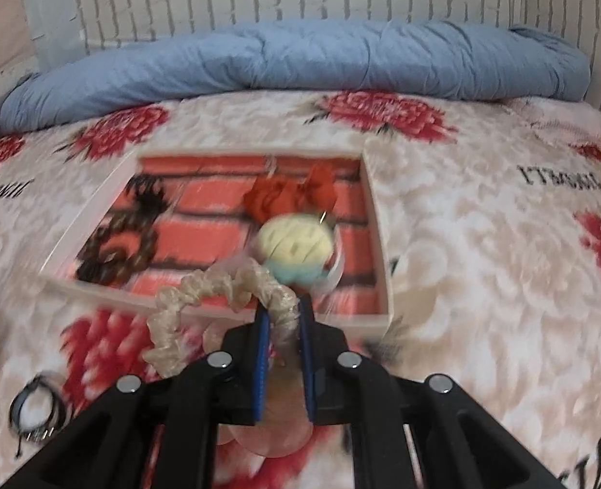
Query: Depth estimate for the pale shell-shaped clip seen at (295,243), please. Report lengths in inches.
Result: approximately 8.6 in
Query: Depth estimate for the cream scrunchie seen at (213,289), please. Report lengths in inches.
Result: approximately 4.8 in
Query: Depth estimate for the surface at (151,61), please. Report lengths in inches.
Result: approximately 22.8 in
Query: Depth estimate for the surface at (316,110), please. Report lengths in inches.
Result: approximately 21.4 in
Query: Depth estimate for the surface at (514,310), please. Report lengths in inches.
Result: approximately 8.8 in
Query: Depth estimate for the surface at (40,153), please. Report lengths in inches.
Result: approximately 19.8 in
